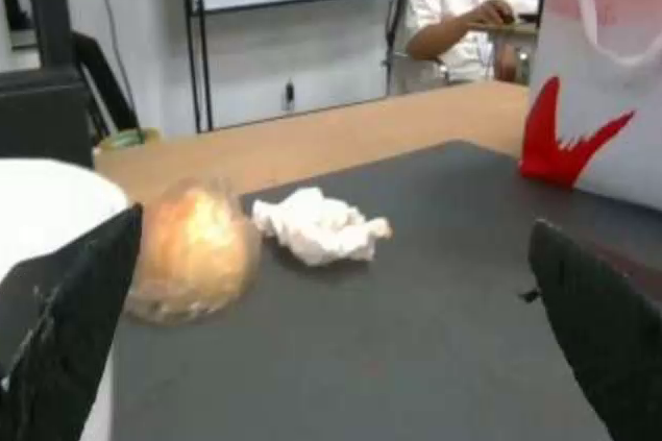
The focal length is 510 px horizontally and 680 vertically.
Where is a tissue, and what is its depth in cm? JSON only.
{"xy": [320, 228], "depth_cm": 38.8}
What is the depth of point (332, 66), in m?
3.41
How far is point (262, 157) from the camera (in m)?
0.66
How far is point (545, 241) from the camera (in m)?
0.12
